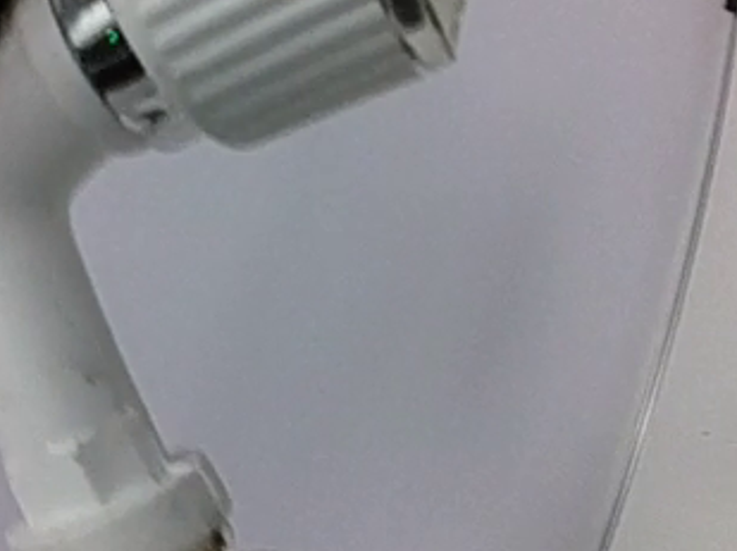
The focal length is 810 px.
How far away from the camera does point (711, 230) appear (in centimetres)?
71.1

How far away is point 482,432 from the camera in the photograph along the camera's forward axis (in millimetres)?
741

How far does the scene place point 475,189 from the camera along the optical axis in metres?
0.76

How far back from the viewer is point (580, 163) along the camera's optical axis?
0.77 meters

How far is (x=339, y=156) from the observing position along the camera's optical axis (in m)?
0.74

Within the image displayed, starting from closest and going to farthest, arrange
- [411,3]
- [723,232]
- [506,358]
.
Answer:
[411,3] < [723,232] < [506,358]

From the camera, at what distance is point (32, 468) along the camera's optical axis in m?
0.08

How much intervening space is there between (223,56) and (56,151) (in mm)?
22

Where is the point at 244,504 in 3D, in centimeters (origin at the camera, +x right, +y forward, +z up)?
(-11.2, 71.4, -20.8)

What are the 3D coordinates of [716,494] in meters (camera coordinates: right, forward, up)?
(0.265, 0.568, -0.169)

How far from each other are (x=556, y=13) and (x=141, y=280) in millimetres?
484

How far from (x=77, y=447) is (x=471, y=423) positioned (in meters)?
0.68

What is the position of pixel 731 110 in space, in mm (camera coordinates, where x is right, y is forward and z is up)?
(358, 737, 160)

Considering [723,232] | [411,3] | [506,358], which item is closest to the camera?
[411,3]

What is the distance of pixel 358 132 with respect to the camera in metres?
0.75

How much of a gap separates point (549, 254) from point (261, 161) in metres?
0.28

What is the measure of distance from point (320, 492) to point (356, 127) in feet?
1.11

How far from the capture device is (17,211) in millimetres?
81

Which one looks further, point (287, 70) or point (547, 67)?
point (547, 67)

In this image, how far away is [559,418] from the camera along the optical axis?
749 millimetres

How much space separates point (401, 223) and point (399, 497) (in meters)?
0.25

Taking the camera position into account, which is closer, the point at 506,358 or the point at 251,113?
the point at 251,113
